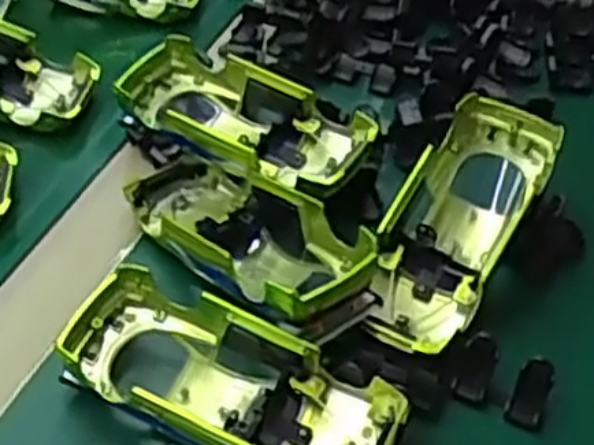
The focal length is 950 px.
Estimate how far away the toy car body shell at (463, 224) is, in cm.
43.5
